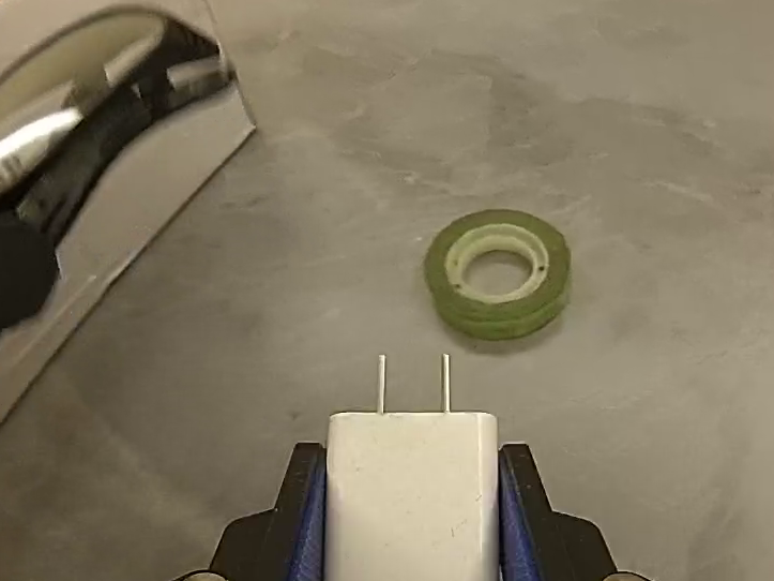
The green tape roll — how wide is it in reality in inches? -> 1.9
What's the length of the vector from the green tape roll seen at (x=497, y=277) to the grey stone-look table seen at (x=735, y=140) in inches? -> 4.9
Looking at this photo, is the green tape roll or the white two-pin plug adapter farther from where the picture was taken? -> green tape roll
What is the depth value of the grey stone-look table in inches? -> 9.6
